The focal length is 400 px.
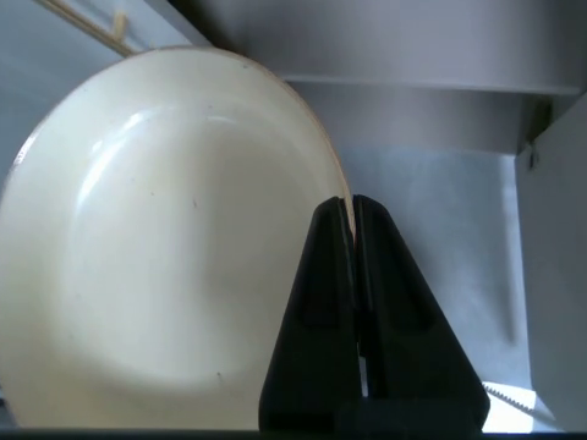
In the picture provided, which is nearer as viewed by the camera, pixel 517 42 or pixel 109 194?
pixel 109 194

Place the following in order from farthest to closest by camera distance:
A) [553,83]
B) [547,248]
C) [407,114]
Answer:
[407,114]
[547,248]
[553,83]

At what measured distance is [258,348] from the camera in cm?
19.0

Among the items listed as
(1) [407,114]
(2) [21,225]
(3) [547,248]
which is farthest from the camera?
(1) [407,114]

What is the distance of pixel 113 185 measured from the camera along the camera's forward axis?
0.207 meters

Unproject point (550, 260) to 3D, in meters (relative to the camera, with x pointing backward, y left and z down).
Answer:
(-0.499, -0.335, 0.053)

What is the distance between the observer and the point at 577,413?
424mm

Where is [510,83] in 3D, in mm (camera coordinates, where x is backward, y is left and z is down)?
(-428, -240, -151)

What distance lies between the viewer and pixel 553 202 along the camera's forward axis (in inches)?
19.14

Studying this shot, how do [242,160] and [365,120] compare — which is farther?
[365,120]

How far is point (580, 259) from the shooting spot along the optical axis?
1.289 ft

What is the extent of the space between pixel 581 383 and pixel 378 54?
1.411 ft

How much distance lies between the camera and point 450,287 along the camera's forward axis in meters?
0.824

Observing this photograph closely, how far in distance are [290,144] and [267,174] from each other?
1.9 cm

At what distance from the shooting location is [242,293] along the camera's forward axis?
0.195m

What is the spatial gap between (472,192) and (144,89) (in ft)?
2.532

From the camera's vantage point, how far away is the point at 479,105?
0.715 m

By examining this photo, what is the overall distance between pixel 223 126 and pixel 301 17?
1.271 ft

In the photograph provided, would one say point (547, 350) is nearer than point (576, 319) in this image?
No

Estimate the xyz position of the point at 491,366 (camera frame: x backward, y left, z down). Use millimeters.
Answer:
(-788, -400, 297)

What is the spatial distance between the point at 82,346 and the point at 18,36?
0.339m

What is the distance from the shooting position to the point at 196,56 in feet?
0.586

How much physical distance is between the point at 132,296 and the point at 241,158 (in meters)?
0.087
